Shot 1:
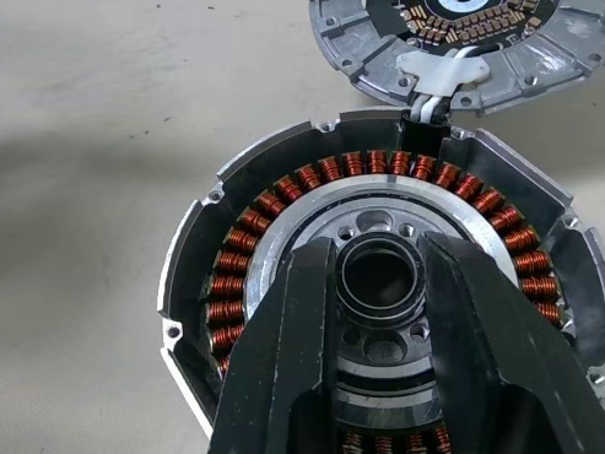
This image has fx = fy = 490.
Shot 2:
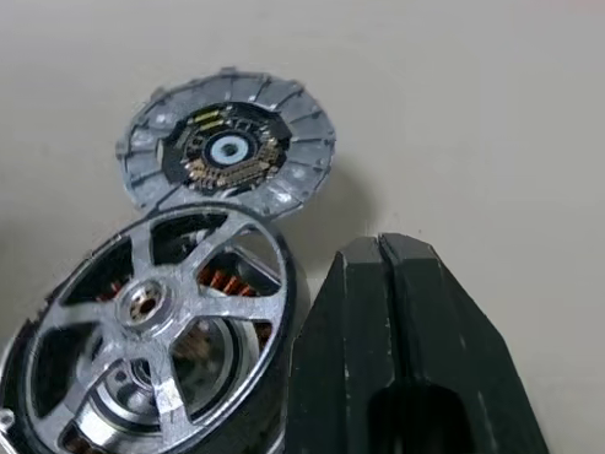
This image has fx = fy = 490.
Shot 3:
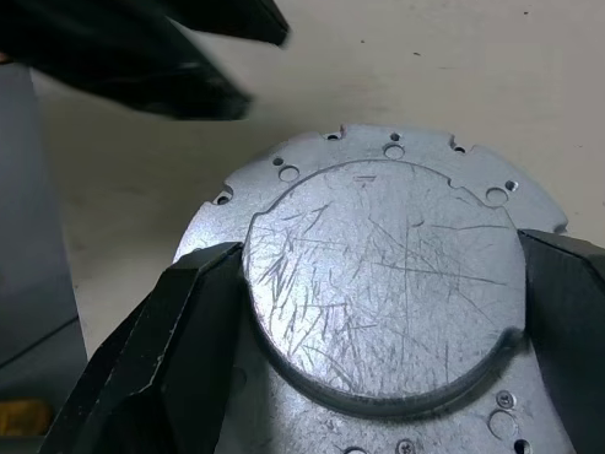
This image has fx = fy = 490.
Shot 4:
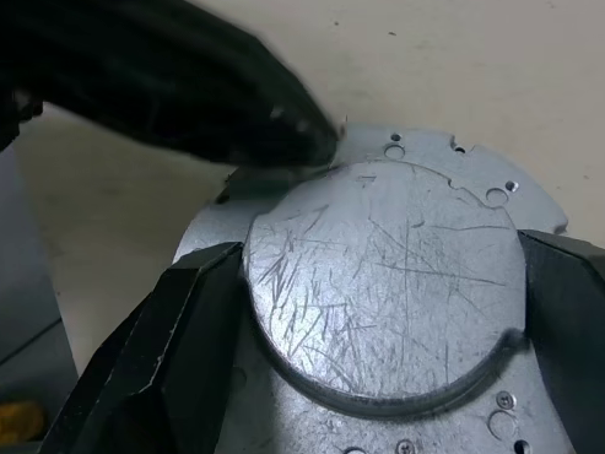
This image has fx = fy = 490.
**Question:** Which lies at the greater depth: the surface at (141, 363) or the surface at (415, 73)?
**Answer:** The surface at (415, 73).

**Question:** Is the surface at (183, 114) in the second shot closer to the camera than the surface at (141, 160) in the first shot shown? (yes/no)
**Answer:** No.

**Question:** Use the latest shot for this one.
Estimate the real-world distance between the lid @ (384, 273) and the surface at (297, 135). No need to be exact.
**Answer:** 36 millimeters.

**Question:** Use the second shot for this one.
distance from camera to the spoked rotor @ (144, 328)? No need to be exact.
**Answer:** 131 millimeters.

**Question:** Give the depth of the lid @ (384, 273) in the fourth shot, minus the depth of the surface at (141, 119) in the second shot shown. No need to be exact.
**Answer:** -121 millimeters.

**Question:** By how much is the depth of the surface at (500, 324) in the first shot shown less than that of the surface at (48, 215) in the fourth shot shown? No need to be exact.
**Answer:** 83 millimeters.

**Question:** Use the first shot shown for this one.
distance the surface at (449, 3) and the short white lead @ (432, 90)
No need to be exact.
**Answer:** 35 millimeters.

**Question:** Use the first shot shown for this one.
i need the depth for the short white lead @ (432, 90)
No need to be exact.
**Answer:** 120 millimeters.

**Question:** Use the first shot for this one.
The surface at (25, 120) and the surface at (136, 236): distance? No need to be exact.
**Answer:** 71 millimeters.

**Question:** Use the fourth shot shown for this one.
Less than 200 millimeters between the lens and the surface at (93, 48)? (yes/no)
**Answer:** Yes.

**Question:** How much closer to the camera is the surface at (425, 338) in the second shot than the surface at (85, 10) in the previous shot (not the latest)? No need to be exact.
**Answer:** 29 millimeters.

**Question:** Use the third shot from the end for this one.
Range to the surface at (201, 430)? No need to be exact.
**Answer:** 115 millimeters.

